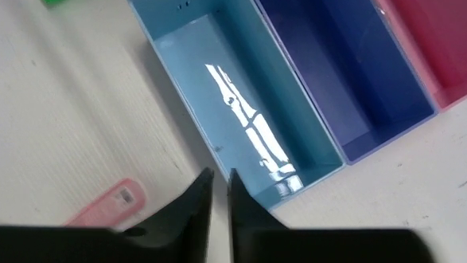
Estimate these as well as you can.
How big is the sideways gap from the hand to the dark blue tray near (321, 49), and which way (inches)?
3.3 to the right

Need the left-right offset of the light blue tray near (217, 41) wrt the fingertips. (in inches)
0.3 to the left

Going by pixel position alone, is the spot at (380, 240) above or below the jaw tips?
below

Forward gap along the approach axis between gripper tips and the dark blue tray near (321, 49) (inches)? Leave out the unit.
6.3

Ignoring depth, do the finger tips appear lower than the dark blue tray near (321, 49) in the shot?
yes

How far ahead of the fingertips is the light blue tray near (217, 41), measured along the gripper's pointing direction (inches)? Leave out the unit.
6.2

